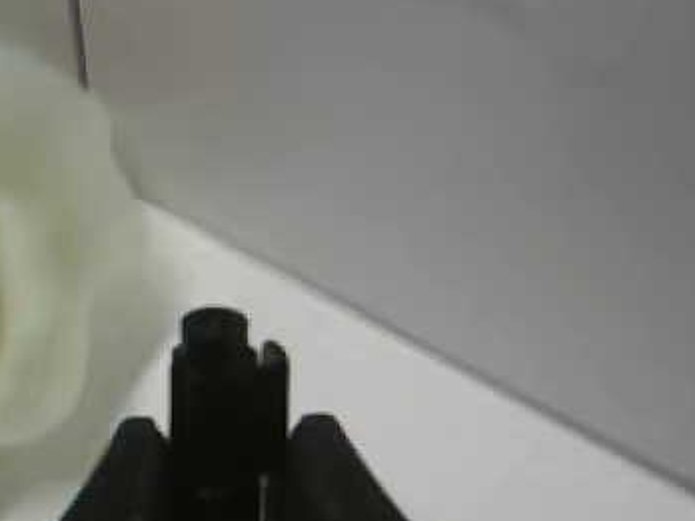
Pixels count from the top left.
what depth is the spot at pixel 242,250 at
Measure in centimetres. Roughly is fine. approx. 42 cm
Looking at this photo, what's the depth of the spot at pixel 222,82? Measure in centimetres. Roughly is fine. approx. 35 cm
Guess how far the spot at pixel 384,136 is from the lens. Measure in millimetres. approx. 329 mm
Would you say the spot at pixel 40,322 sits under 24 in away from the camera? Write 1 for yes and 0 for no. 1
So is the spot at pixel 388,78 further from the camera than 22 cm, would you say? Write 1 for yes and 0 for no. 1
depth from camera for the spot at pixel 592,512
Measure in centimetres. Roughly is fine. approx. 37 cm
